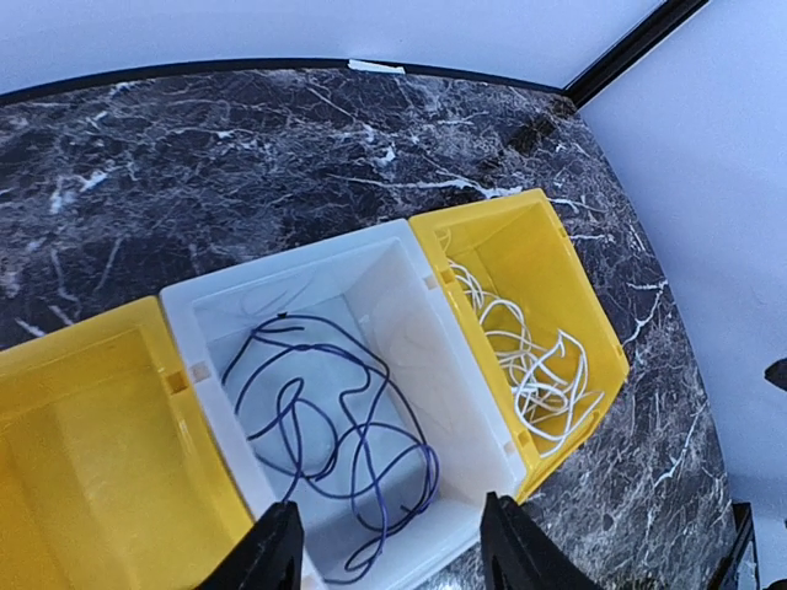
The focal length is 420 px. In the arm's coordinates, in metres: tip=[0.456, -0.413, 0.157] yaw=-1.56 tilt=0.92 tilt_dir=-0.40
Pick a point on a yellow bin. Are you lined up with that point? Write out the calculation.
Yellow bin: pixel (509, 240)
Spot straight below the gripper: (275, 489)
Error right in the picture ≈ 0.145 m
Error up in the picture ≈ 0.163 m
Picture right, in the arm's axes = (cos(yaw), sin(yaw)) = (cos(-1.56), sin(-1.56)) = (0.011, -1.000)
Picture up, in the arm's axes = (-sin(yaw), cos(yaw)) = (1.000, 0.011)
Move = error right × picture right + error up × picture up = 0.145 × (0.011, -1.000) + 0.163 × (1.000, 0.011) = (0.165, -0.143) m
Target = tip + move = (0.456, -0.413) + (0.165, -0.143) = (0.621, -0.556) m
Distance to move = √(0.165² + (-0.143)²) = 0.218 m
Lined up (within 0.02 m)? 0.218 ≥ 0.02, so no
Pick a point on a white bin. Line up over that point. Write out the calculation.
White bin: pixel (367, 279)
Spot straight below the gripper: (275, 489)
Error right in the picture ≈ 0.035 m
Error up in the picture ≈ 0.112 m
Picture right, in the arm's axes = (cos(yaw), sin(yaw)) = (cos(-1.56), sin(-1.56)) = (0.011, -1.000)
Picture up, in the arm's axes = (-sin(yaw), cos(yaw)) = (1.000, 0.011)
Move = error right × picture right + error up × picture up = 0.035 × (0.011, -1.000) + 0.112 × (1.000, 0.011) = (0.112, -0.034) m
Target = tip + move = (0.456, -0.413) + (0.112, -0.034) = (0.568, -0.447) m
Distance to move = √(0.112² + (-0.034)²) = 0.117 m
Already lined up (within 0.02 m)? 0.117 ≥ 0.02, so no
